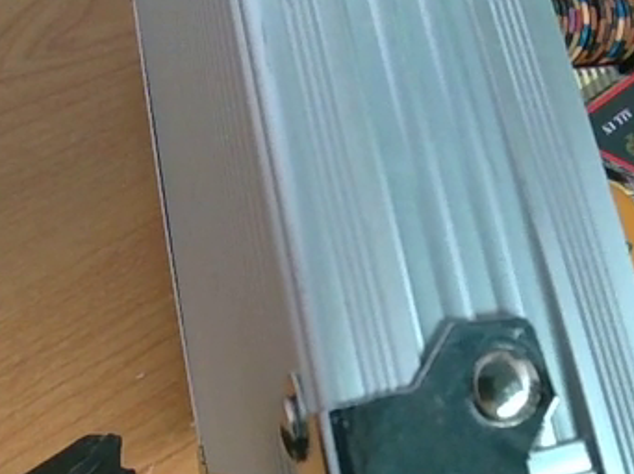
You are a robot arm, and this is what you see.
If I'm looking through this camera, how far away is pixel (25,350)?
=> 11.1 in.
How much further from the lens than pixel (633,297) is pixel (95,265)?
=> 9.2 in.
what's the gap in depth from pixel (586,186) to pixel (86,361)
=> 8.6 in.
Report the depth value at pixel (134,195).
=> 12.0 in.
So how far away from us is pixel (71,428) in this picture?
=> 10.9 in.
